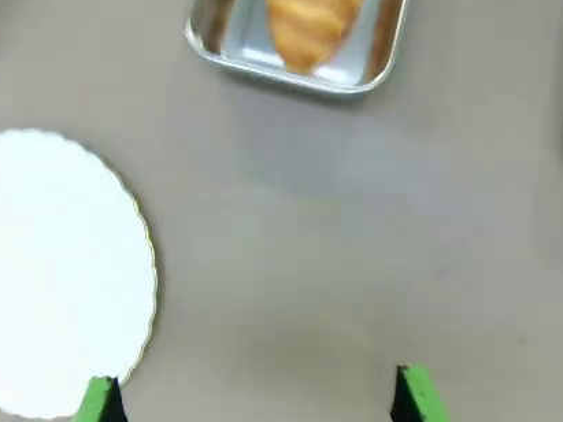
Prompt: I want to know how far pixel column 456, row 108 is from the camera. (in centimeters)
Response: 32.6 cm

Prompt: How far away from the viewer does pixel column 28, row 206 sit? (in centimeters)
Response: 33.5 cm

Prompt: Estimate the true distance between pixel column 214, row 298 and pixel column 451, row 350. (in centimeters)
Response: 17.0 cm

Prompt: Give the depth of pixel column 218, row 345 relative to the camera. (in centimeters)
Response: 33.3 cm

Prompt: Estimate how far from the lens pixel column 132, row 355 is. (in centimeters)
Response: 32.2 cm

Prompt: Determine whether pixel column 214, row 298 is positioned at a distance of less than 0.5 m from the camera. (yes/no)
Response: yes

